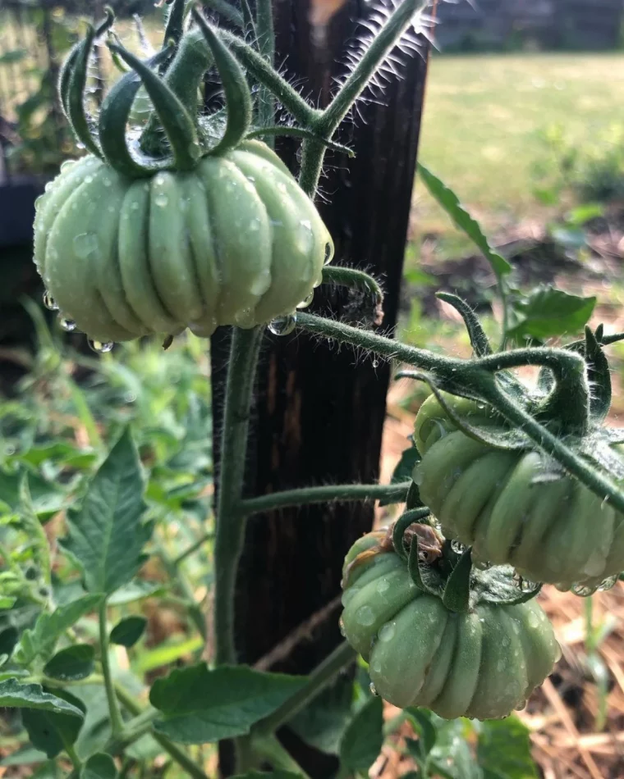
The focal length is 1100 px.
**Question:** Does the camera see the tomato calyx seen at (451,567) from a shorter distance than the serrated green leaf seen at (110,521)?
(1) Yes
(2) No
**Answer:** (1) Yes

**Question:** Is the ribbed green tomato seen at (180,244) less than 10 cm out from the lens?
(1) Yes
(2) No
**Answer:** (2) No

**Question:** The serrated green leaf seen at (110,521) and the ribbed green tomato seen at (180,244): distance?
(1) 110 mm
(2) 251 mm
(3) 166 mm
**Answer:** (3) 166 mm

